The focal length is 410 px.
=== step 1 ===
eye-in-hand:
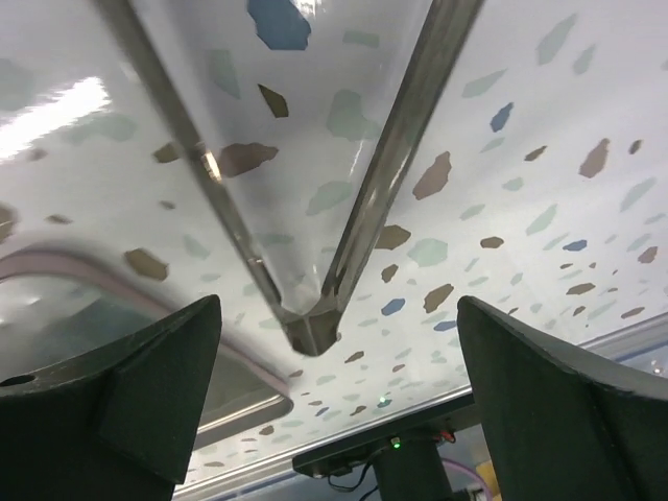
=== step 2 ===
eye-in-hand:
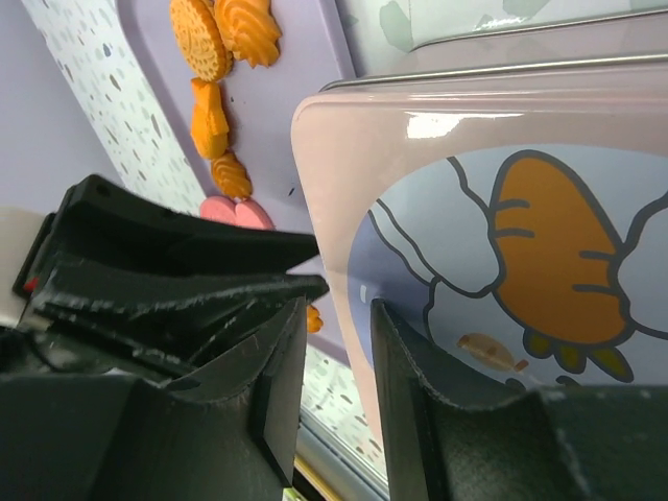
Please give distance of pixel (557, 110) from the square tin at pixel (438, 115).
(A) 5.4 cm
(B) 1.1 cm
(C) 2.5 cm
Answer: C
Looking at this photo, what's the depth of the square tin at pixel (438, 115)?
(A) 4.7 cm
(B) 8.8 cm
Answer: B
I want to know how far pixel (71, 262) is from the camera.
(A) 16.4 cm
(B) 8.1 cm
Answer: A
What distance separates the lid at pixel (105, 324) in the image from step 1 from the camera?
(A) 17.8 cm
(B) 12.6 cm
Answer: A
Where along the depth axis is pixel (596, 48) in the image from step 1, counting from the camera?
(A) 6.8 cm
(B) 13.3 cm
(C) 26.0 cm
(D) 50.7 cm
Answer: B
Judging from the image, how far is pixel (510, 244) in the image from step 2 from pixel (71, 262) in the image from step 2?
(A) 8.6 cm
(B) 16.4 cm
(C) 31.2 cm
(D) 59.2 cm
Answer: B
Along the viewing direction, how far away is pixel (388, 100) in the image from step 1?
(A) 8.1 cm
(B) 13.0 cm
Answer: B
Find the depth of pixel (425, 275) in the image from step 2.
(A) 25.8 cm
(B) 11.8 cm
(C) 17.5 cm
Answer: B
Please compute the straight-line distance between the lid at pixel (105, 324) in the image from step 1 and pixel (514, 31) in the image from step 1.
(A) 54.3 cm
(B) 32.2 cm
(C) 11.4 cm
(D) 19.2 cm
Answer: D
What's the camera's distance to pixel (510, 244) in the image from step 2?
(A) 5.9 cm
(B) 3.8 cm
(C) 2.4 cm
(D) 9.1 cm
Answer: D
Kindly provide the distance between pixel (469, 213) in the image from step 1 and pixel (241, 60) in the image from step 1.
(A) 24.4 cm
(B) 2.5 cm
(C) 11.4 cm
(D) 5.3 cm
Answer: C
